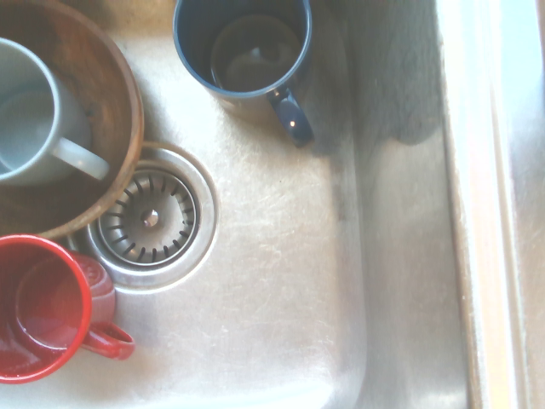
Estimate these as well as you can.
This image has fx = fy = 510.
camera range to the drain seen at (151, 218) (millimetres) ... 391
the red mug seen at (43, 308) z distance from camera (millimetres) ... 371
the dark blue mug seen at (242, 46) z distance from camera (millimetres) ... 386
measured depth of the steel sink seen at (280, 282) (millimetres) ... 385
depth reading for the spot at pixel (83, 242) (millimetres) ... 385
